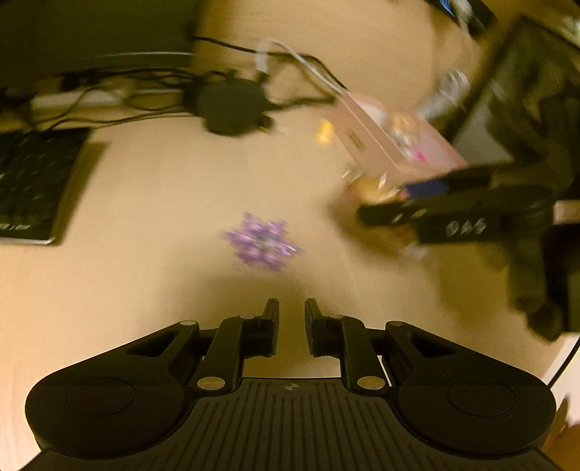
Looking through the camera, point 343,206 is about 30 cm away.
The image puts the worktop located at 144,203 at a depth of 22 cm.
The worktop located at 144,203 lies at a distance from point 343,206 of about 20 cm.
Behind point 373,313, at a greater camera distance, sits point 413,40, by 15 cm.
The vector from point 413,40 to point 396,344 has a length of 54 cm.
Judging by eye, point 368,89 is 45 cm from the camera.
